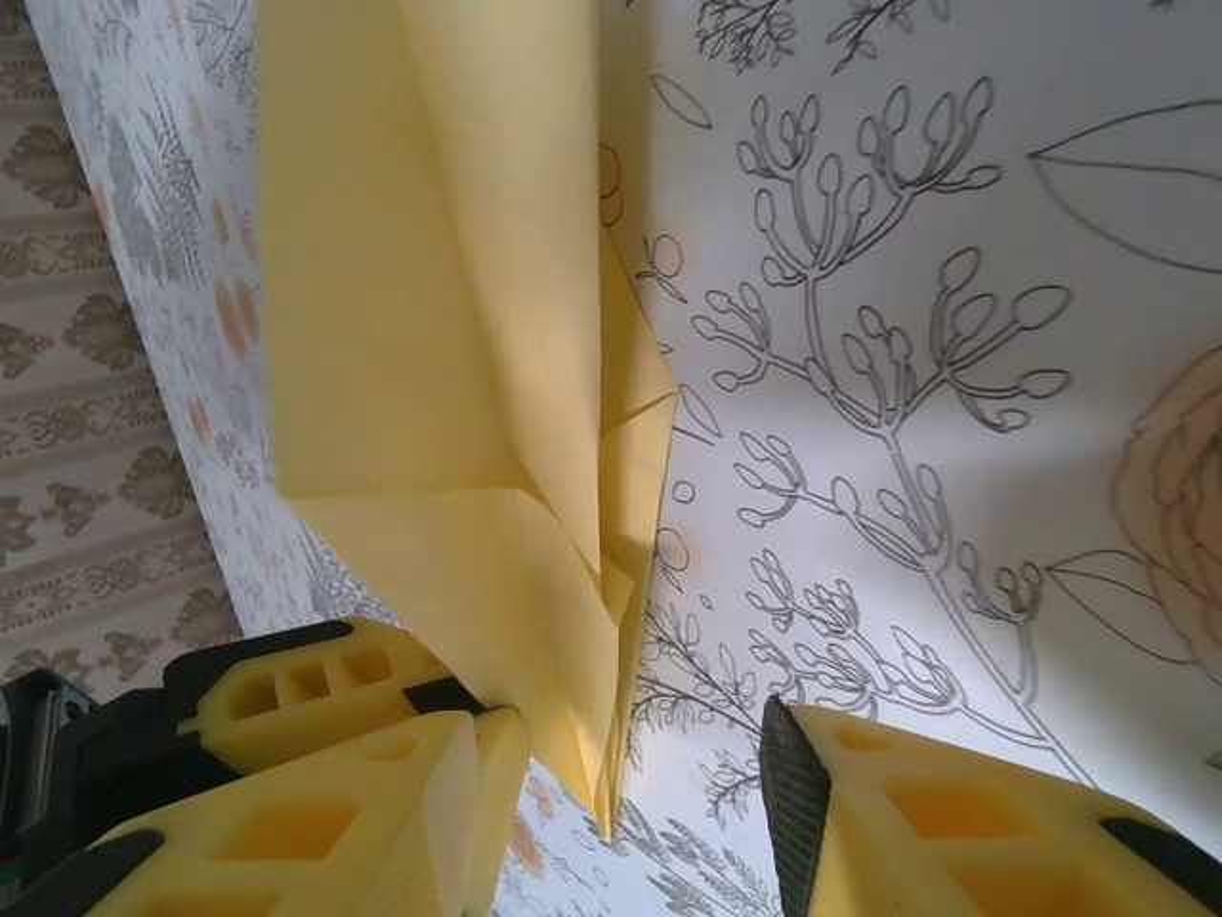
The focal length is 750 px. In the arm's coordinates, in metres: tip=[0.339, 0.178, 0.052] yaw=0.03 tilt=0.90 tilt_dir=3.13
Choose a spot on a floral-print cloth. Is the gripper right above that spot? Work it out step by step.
Floral-print cloth: at (919, 228)
Where the gripper would land: (829, 616)
Offset right in the picture ≈ 0.008 m
Offset up in the picture ≈ 0.060 m
Picture right, in the arm's axes = (cos(yaw), sin(yaw)) = (cos(0.03), sin(0.03)) = (1.000, 0.030)
Picture up, in the arm's axes = (-sin(yaw), cos(yaw)) = (-0.030, 1.000)
Move = offset right · picture right + offset up · picture up = 0.008 · (1.000, 0.030) + 0.060 · (-0.030, 1.000) = (0.006, 0.060) m
New position = tip + move = (0.339, 0.178) + (0.006, 0.060) = (0.345, 0.238) m
Distance to move = √(0.006² + 0.060²) = 0.060 m
Lined up (within 0.02 m)? 0.060 ≥ 0.02, so no
